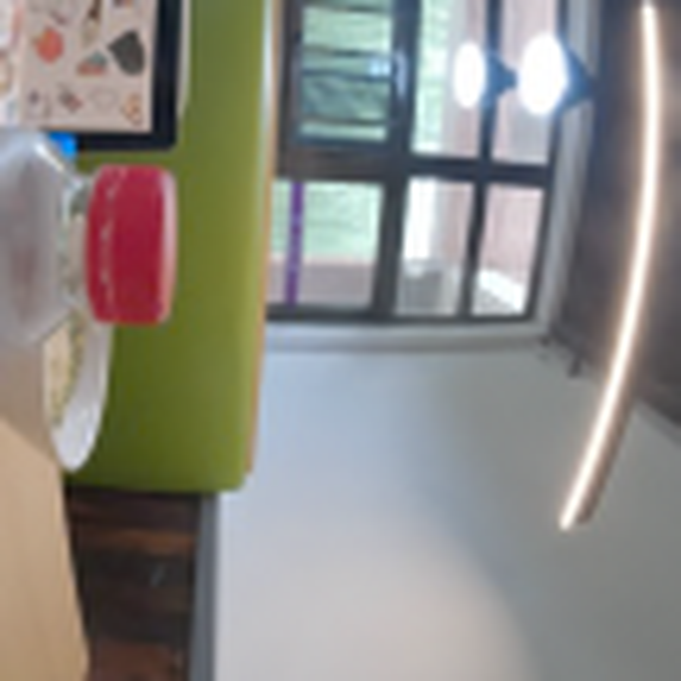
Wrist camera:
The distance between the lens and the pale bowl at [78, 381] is 0.44 m.
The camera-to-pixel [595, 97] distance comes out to 2.88 m.
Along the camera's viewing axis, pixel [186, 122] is 1.00 m out.
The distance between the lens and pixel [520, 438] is 2.28 m.
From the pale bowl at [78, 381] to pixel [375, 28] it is 2.88 m.
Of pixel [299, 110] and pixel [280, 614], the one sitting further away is pixel [299, 110].
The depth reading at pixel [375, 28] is 2.69 m.
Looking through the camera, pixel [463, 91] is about 2.25 m away.
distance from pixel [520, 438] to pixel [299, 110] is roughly 2.02 m
